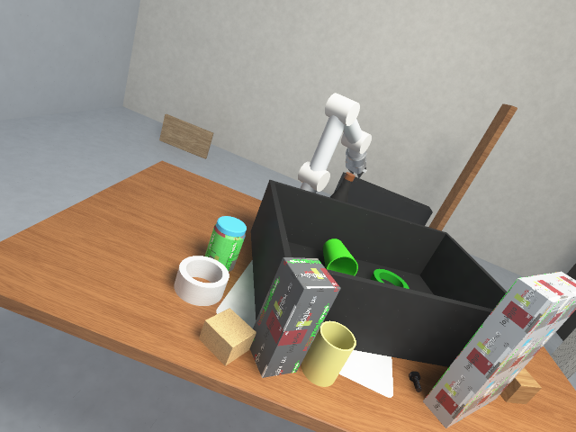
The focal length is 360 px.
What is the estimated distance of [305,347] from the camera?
0.62 meters

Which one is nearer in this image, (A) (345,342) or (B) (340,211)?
(A) (345,342)

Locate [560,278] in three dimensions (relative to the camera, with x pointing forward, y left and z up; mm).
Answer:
(653, -496, -114)

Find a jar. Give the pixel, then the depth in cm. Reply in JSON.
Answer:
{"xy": [226, 241], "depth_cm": 78.2}

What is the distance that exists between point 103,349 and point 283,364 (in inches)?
44.11

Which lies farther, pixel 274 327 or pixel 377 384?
pixel 377 384

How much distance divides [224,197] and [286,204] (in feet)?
0.90

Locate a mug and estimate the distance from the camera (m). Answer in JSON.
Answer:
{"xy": [327, 355], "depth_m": 0.614}

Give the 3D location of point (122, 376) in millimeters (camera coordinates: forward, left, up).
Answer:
(1355, 625, -608)

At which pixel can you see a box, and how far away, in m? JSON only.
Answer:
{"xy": [292, 315], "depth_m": 0.554}

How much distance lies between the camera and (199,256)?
2.522 ft

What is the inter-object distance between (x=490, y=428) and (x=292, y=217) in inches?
25.77

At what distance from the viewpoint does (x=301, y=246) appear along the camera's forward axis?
3.524 ft

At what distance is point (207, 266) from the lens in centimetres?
77.4

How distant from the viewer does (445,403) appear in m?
0.66

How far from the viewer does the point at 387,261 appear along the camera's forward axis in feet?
3.77

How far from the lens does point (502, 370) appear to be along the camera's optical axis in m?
0.63

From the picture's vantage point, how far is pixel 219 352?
609 millimetres

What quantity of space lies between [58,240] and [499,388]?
94.6cm

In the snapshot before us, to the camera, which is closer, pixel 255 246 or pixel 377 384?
pixel 377 384
